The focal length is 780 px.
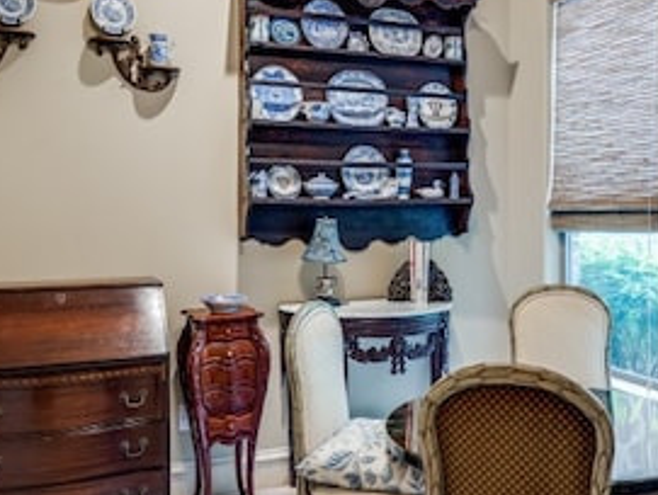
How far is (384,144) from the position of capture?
13.3ft

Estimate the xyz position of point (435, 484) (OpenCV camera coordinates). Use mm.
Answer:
(245, 524, 1766)

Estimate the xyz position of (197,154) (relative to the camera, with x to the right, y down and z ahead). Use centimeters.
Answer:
(-61, -45, 376)

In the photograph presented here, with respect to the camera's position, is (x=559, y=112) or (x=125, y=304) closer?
(x=125, y=304)

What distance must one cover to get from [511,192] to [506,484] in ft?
9.21

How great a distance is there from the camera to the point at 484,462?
170 centimetres

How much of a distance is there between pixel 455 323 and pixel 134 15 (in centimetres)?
227

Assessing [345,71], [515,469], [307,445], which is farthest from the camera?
[345,71]

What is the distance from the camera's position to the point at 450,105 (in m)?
4.12

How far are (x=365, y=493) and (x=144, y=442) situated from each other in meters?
1.09

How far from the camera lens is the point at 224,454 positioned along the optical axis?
3878 mm

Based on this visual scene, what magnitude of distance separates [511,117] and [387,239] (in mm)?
1017

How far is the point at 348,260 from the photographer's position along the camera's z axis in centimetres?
403

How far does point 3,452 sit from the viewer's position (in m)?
3.03

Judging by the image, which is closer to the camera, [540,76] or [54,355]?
[54,355]

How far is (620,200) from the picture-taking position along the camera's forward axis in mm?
3551

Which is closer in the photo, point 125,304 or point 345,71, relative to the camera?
point 125,304

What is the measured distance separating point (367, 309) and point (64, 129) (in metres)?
1.61

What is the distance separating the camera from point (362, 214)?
4035 mm

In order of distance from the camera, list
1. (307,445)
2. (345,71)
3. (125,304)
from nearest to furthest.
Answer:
1. (307,445)
2. (125,304)
3. (345,71)

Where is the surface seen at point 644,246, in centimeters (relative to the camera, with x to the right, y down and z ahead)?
(147, -1, 348)

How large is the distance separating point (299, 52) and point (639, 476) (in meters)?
2.62

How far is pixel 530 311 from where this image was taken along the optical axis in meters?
3.09
